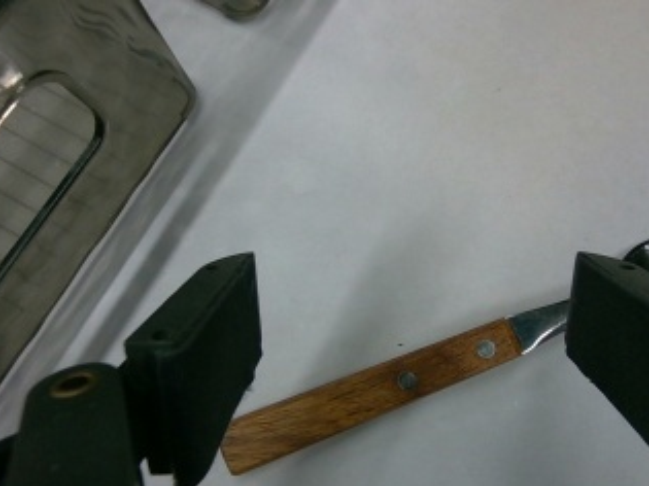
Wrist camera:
(1) Estimate how far from the lens the wooden handle at (279, 429) is.
[A] 0.08 m
[B] 0.37 m
[C] 0.14 m
[D] 0.23 m
Solution: C
(2) How long do you think the wooden handle at (279, 429) is?
[A] 0.14 m
[B] 0.10 m
Solution: B
